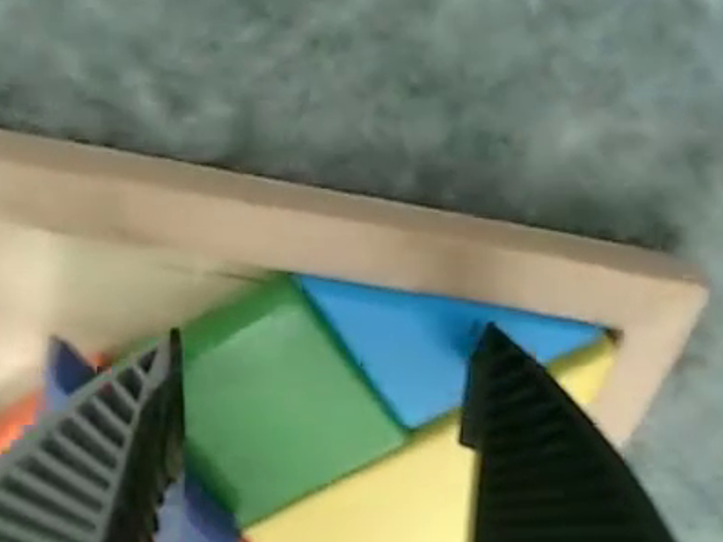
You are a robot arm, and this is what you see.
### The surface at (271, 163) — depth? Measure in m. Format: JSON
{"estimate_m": 0.113}

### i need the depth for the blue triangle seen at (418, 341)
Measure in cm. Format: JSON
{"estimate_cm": 12.6}

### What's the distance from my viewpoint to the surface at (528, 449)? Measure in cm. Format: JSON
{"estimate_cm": 10.2}

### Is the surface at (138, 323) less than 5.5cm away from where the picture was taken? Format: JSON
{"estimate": false}

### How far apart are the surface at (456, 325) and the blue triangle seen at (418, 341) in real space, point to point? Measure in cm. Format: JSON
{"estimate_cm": 0.6}

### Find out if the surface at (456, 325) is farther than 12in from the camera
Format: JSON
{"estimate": false}

